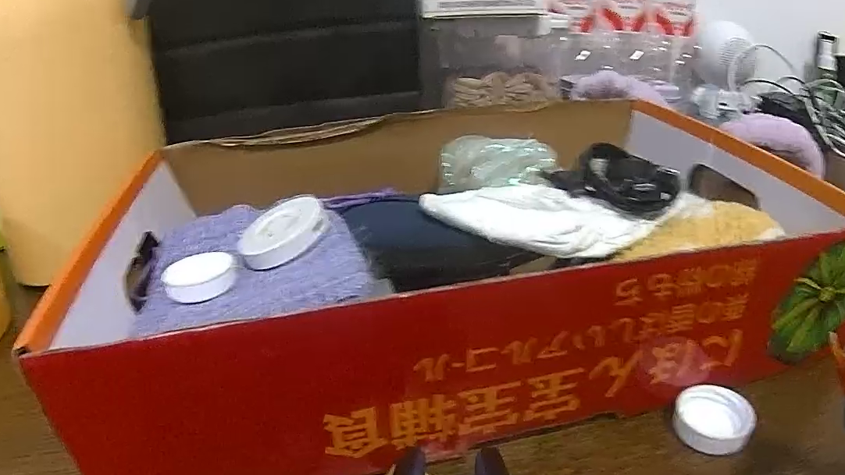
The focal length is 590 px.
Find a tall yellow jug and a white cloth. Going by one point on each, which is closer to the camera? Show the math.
Tall yellow jug: at (58, 69), depth ≈ 26.3 cm
White cloth: at (525, 221), depth ≈ 22.1 cm
Compare the depths: 22.1 < 26.3
Closer: white cloth
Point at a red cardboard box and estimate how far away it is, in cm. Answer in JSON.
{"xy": [455, 397], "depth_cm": 17.6}
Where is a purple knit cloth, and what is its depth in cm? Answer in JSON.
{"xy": [298, 281], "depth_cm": 20.4}
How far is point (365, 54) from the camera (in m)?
0.43
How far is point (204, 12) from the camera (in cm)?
39.6
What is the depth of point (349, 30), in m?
0.42
